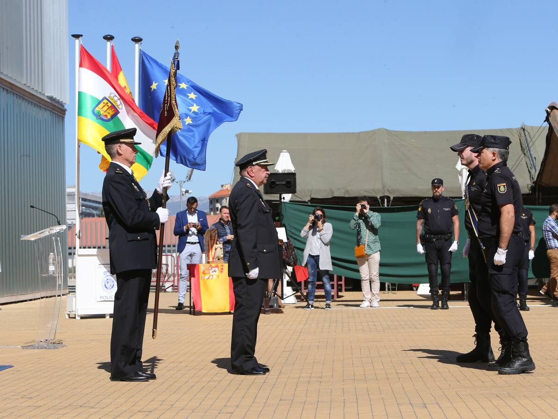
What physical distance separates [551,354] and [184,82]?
833 centimetres

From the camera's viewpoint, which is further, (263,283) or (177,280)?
(177,280)

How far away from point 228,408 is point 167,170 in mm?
2511

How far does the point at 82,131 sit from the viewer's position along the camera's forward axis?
13.0 metres

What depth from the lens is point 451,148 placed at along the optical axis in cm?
754

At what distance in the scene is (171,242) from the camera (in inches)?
1278

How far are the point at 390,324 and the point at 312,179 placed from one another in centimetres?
983

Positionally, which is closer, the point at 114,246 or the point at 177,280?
the point at 114,246

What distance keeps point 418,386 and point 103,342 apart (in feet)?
15.7

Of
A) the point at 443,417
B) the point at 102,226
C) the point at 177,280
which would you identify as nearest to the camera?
the point at 443,417

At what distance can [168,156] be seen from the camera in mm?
7249

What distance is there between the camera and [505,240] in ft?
21.8

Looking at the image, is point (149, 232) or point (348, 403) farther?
point (149, 232)

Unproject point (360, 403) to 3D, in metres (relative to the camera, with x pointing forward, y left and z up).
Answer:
(5.60, -0.59, -1.41)

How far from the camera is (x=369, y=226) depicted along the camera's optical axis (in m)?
14.4

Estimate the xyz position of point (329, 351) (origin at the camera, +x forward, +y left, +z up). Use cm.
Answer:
(848, -56, -156)

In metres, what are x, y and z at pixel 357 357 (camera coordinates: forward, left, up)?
(7.97, -0.82, -1.53)

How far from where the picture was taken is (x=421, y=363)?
7419 mm

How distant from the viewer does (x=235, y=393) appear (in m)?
6.10

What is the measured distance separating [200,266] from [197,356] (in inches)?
190

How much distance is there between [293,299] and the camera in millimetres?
15836

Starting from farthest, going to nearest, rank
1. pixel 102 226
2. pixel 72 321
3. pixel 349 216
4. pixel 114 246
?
pixel 102 226 → pixel 349 216 → pixel 72 321 → pixel 114 246

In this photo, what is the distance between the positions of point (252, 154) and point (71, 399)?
2.82 meters
